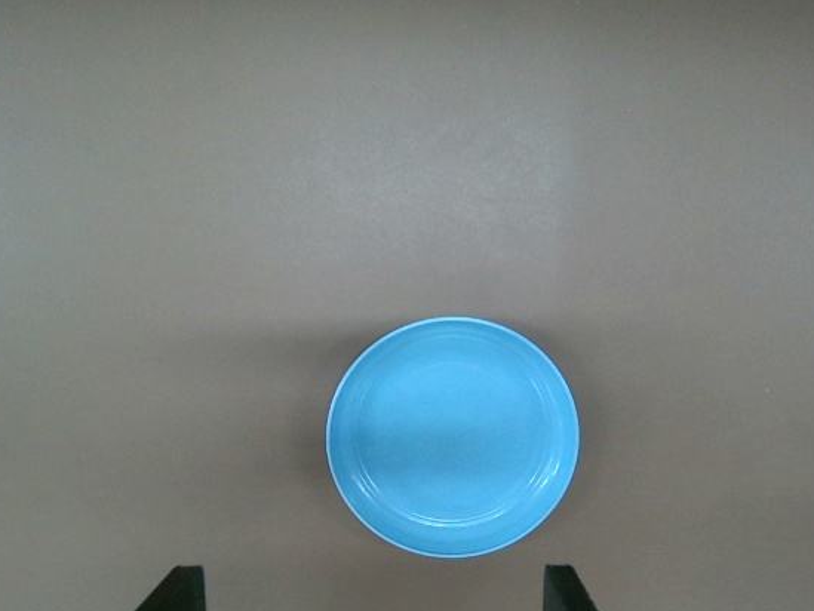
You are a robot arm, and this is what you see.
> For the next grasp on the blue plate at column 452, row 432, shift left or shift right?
The blue plate at column 452, row 432? right.
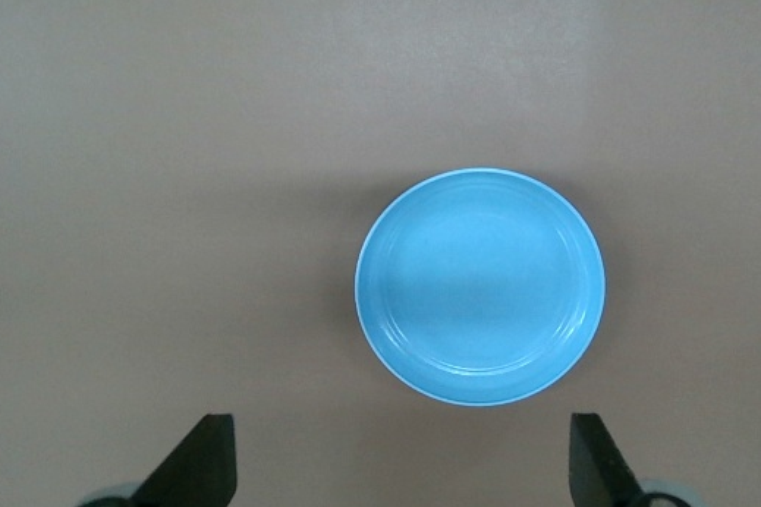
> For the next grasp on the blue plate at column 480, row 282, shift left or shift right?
The blue plate at column 480, row 282? right.
